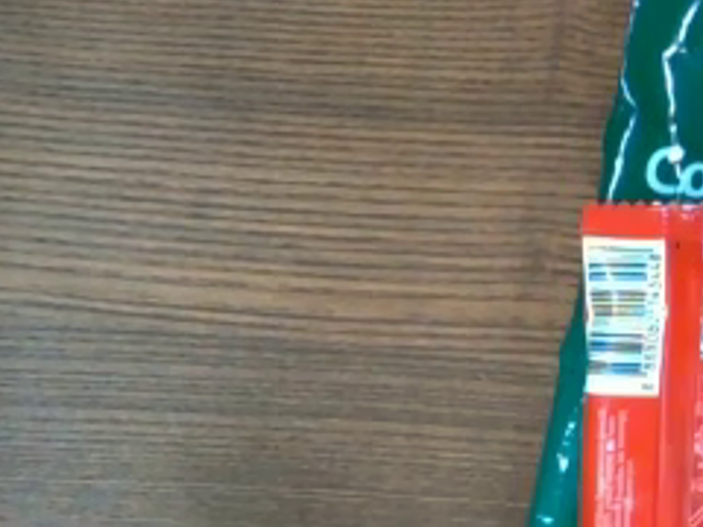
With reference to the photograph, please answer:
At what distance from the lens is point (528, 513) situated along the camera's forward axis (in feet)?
0.723

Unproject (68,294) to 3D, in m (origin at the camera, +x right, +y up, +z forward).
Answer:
(-0.065, -0.007, 0.213)

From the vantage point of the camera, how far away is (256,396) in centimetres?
21.6

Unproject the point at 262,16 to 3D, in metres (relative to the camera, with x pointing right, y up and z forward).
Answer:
(-0.021, 0.055, 0.218)

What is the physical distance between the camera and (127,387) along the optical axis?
214mm

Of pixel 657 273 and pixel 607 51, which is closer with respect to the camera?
pixel 657 273

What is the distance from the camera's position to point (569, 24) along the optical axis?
8.81 inches

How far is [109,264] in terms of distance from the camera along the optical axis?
0.214 meters

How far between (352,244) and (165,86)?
5.6cm

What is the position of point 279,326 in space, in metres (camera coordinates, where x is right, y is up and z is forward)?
(-0.017, -0.014, 0.217)

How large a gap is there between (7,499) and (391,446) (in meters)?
0.090

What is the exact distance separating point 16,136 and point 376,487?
0.116m

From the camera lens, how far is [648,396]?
7.97 inches

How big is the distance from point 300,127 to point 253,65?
17 mm

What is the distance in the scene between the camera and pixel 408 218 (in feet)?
0.722

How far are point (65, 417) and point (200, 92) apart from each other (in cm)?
8.1

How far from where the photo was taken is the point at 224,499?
21.5 cm

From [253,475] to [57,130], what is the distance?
9.2cm

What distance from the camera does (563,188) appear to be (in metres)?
0.223
